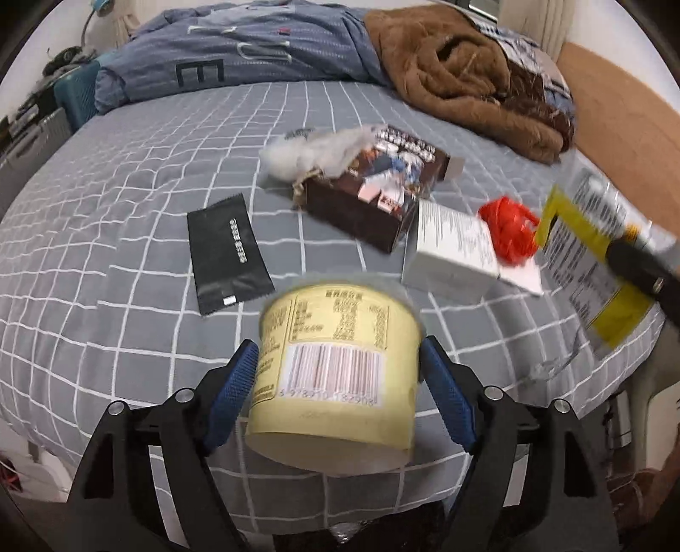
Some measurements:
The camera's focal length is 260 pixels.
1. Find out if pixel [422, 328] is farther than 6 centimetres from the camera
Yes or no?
yes
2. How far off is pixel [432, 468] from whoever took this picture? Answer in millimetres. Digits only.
129
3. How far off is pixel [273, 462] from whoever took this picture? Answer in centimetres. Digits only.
12.3
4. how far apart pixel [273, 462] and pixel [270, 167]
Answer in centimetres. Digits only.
24.2
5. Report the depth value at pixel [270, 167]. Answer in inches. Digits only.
9.1
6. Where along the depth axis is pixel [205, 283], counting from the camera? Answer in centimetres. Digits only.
18.5
